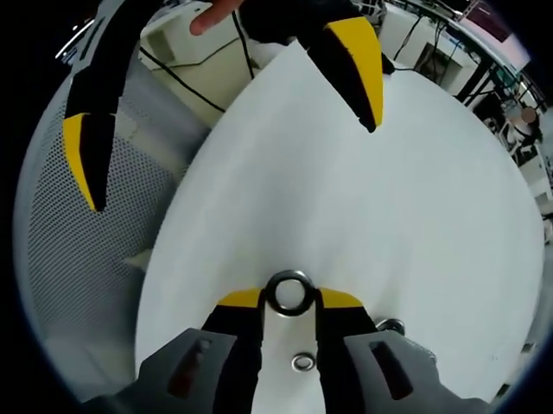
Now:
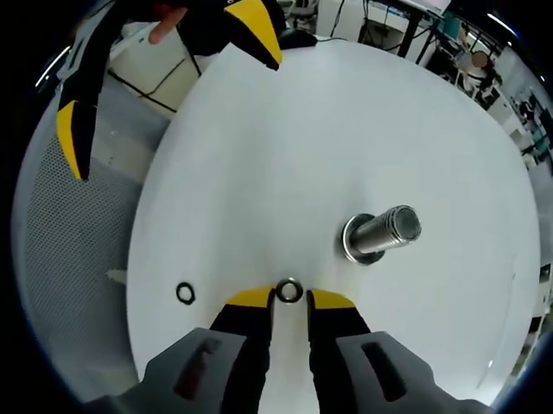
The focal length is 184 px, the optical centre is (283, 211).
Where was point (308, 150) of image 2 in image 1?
[367, 230]
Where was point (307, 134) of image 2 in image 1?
[369, 209]
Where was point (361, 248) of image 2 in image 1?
hidden
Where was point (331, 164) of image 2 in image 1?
[384, 252]
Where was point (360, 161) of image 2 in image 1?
[411, 253]
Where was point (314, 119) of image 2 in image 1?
[381, 187]
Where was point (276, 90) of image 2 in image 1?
[345, 131]
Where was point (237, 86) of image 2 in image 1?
[298, 108]
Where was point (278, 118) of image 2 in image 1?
[343, 175]
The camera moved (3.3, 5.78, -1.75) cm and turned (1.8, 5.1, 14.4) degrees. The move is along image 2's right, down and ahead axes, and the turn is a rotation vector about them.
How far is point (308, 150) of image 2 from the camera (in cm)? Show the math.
Match in image 1: (367, 230)
Lens distortion: too large to triangulate
Depth by eye ≈ 15.4 cm
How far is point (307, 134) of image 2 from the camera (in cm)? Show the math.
Match in image 1: (369, 209)
Lens distortion: too large to triangulate
Depth by eye ≈ 15.9 cm
